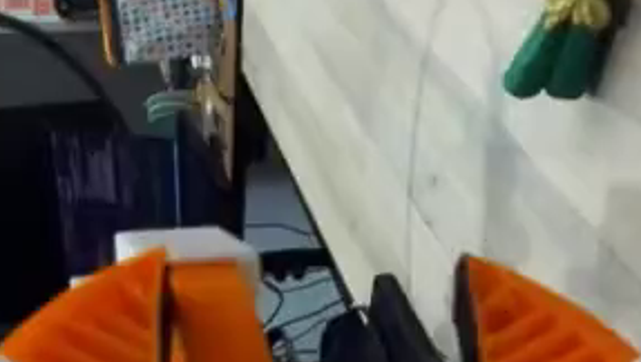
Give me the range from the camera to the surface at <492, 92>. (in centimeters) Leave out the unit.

37.3

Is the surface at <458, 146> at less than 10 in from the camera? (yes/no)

No

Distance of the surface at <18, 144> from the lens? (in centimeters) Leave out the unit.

193.1

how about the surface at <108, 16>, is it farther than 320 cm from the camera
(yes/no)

No

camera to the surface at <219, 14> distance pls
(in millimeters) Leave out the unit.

1516

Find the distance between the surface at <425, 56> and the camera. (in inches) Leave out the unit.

17.3

